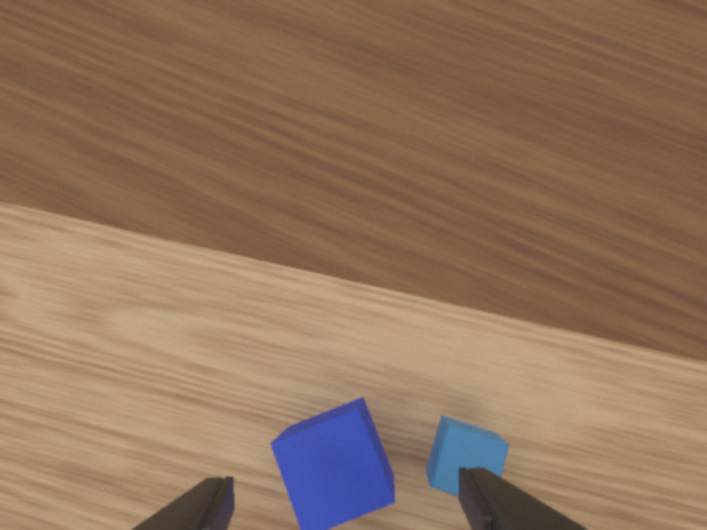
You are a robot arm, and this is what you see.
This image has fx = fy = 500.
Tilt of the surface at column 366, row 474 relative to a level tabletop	0°
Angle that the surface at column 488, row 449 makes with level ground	1°
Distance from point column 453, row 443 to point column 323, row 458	0.05m
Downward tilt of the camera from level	81°
